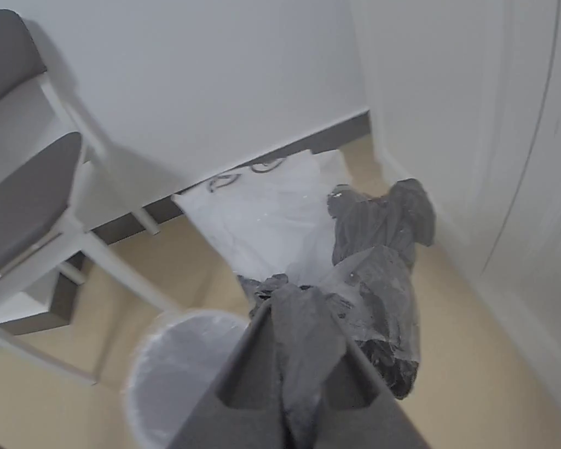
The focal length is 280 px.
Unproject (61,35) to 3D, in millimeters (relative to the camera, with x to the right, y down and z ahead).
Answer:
(-532, -405, 465)

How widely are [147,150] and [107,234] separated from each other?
1.249ft

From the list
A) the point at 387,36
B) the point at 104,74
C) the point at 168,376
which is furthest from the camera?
the point at 104,74

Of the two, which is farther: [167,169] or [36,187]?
[167,169]

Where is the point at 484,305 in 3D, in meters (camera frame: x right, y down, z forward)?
(0.401, 0.184, 0.500)

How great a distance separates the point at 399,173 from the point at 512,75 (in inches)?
16.27

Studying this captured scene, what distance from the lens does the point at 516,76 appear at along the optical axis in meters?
0.195

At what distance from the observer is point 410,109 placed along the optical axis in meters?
0.430

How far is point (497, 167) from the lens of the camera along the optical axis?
11.49 inches

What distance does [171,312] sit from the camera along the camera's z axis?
62.7 cm

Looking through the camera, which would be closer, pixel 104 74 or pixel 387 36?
pixel 387 36

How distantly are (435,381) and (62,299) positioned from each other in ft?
3.365

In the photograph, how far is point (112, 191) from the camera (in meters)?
0.811

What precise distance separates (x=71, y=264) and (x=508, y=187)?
1191 mm

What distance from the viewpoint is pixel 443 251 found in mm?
600

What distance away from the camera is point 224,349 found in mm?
450

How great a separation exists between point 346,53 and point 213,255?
0.691 m

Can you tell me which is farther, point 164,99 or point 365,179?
point 365,179

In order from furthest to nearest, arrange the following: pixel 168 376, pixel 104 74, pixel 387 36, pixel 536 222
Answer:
1. pixel 104 74
2. pixel 168 376
3. pixel 387 36
4. pixel 536 222

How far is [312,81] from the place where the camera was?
0.726 m

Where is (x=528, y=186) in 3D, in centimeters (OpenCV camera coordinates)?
(27.9, -2.6, 25.4)

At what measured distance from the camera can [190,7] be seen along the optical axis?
0.509 metres

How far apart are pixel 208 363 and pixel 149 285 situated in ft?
0.682
